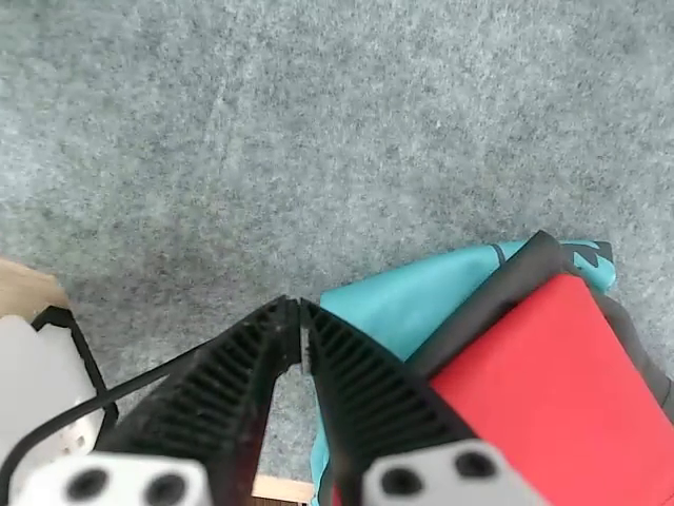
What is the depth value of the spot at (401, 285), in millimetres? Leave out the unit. 198
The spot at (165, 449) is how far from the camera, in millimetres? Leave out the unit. 82
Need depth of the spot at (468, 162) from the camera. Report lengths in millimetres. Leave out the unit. 202
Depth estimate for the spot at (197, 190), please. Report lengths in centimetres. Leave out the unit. 19.2
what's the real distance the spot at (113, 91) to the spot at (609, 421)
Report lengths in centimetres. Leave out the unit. 22.1
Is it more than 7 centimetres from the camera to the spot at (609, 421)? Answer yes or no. Yes.
